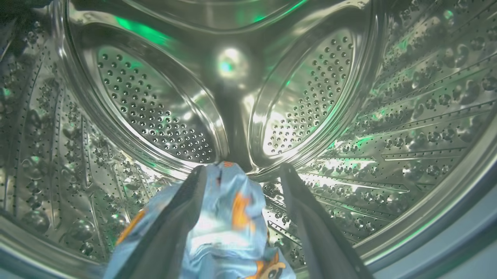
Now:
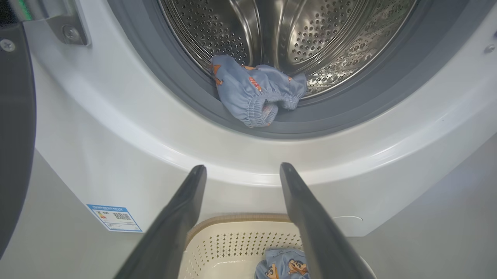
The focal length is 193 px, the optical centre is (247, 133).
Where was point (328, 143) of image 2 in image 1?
out of view
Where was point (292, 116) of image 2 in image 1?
out of view
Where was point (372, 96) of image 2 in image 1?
out of view
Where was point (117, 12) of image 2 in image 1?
out of view
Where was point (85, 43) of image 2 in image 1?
out of view
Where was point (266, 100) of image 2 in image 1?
out of view
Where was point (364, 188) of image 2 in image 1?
out of view
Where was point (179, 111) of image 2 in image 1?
out of view
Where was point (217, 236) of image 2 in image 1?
out of view
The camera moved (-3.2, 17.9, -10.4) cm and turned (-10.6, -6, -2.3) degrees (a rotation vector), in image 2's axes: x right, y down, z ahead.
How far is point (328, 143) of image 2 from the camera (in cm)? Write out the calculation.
Match in image 1: out of view, so can't triangulate
Depth ≈ 25.7 cm
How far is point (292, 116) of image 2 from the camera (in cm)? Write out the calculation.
Match in image 1: out of view, so can't triangulate
Depth ≈ 25.0 cm
